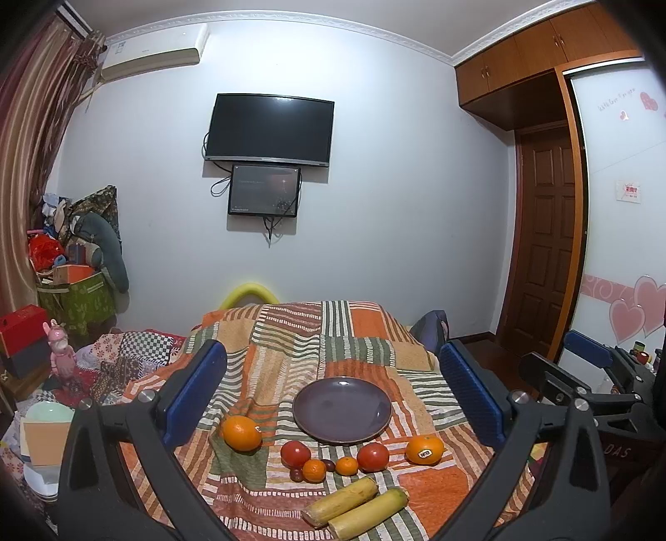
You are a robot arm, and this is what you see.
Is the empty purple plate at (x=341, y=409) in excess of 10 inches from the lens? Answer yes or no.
Yes.
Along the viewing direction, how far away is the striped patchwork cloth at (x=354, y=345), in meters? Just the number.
0.707
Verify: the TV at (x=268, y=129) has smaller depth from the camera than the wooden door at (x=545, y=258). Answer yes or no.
Yes.
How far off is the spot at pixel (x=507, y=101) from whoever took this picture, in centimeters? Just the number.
126.5
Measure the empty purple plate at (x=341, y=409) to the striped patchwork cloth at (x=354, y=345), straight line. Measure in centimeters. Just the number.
26.1
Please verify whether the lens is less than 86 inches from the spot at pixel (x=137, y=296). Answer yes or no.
Yes.
